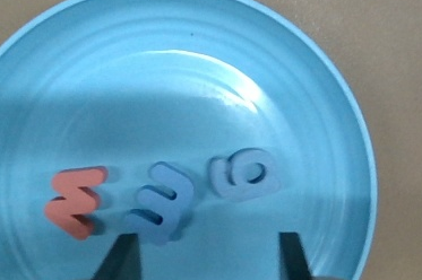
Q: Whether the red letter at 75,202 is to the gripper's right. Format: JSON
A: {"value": false}
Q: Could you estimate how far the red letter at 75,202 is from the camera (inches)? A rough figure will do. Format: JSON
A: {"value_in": 8}
